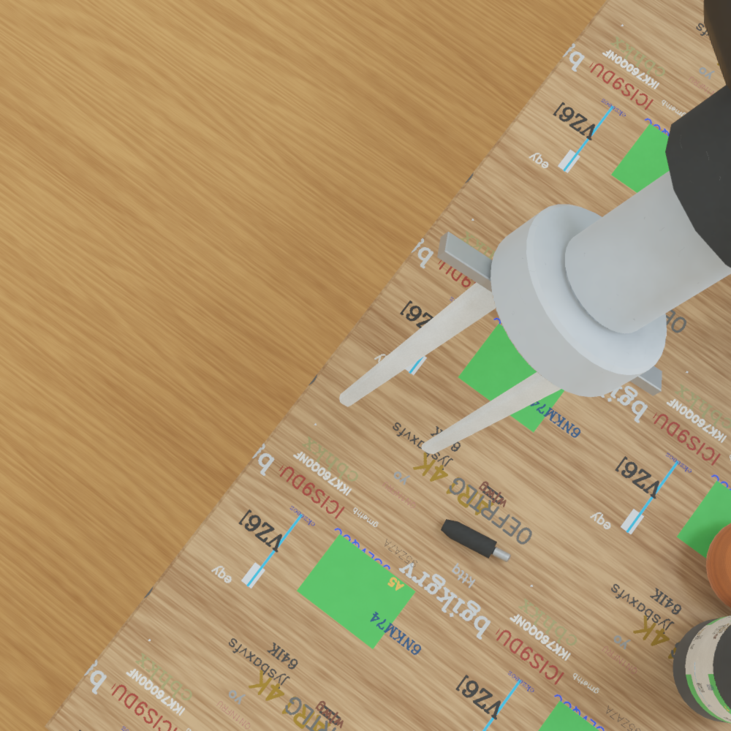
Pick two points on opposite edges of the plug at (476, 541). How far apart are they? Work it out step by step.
True span ≈ 4.4 cm
Endpoints: (443, 524), (509, 558)
Span in pixels = √((509 - 443)² + (558 - 524)²) = 74 px
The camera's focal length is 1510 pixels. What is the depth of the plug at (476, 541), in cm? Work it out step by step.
Depth = focal length × true span / span in pixels = 1510 × 4.4 / 74 = 89.8 cm
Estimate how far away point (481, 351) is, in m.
0.931
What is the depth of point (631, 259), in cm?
59.2
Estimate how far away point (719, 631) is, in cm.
79.5
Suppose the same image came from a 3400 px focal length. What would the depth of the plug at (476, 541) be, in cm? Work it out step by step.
Depth = focal length × true span / span in pixels = 3400 × 4.4 / 74 = 202.2 cm
